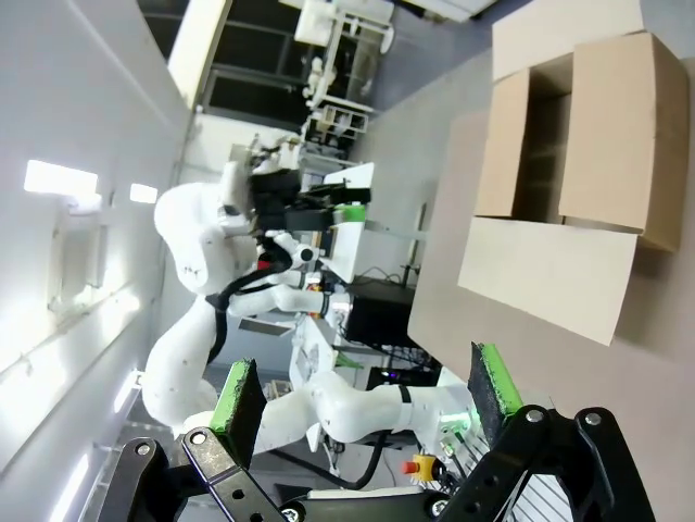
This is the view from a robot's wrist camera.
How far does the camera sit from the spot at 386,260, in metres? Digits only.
3.43
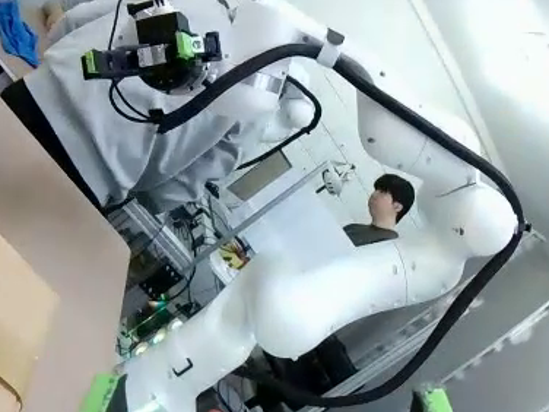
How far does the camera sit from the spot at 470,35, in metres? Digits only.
2.98
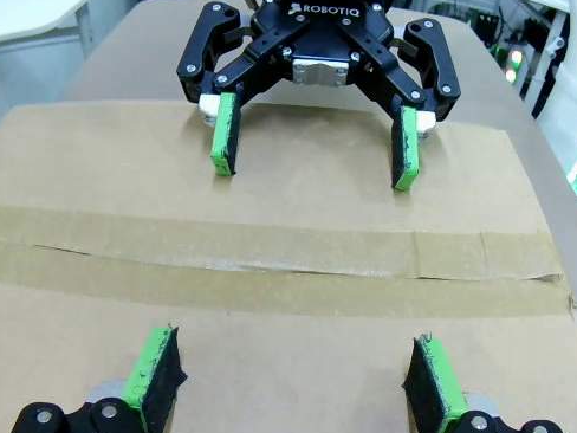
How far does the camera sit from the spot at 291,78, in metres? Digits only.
0.24
